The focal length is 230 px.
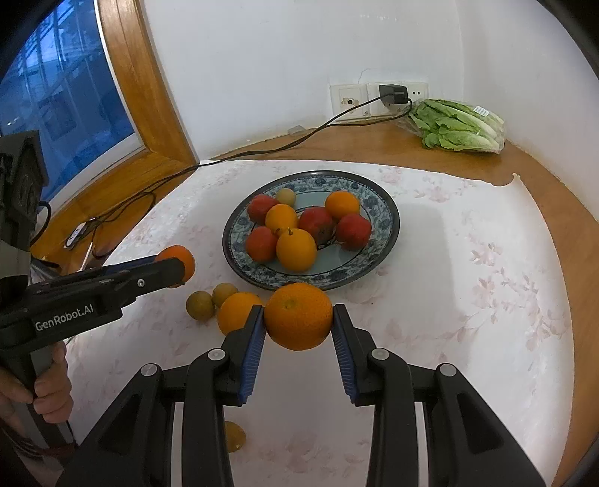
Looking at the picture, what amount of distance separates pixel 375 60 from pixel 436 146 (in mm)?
258

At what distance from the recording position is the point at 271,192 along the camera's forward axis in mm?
277

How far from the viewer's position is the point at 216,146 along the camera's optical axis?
460 millimetres

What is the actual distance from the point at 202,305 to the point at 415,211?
0.754 ft

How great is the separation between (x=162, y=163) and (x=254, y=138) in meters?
0.22

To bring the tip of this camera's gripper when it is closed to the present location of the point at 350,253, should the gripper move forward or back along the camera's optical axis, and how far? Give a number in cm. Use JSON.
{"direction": "forward", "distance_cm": 7.1}

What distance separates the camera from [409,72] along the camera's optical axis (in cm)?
38.6

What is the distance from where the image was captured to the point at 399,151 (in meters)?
0.34

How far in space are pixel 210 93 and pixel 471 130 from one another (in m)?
0.51

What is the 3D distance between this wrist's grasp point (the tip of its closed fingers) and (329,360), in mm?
47

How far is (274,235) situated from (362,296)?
8.9 centimetres

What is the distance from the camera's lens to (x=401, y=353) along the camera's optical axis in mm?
139

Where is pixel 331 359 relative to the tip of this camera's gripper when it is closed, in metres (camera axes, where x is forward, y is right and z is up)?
(0.019, 0.021, -0.038)

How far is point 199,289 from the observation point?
21.1 centimetres

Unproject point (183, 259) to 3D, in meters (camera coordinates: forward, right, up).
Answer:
(0.158, -0.087, -0.005)

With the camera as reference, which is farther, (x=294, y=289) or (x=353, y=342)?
(x=294, y=289)

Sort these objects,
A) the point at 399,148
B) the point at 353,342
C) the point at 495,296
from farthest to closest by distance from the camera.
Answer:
1. the point at 399,148
2. the point at 495,296
3. the point at 353,342

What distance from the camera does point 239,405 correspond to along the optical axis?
6.4 cm

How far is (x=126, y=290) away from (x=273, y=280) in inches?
4.56

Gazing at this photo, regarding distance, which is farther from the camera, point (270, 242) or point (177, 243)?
point (177, 243)

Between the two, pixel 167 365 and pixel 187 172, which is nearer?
pixel 167 365

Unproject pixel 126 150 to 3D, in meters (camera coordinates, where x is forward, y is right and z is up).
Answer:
(0.455, -0.478, 0.278)

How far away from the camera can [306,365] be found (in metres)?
0.15

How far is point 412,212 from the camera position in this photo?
0.739 feet

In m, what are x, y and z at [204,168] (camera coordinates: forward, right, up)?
(0.427, -0.198, 0.173)

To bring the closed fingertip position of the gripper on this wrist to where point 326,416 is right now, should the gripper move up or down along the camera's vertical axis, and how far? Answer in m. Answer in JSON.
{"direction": "down", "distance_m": 0.070}

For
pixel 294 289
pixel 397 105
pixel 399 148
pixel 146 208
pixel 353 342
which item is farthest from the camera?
pixel 397 105
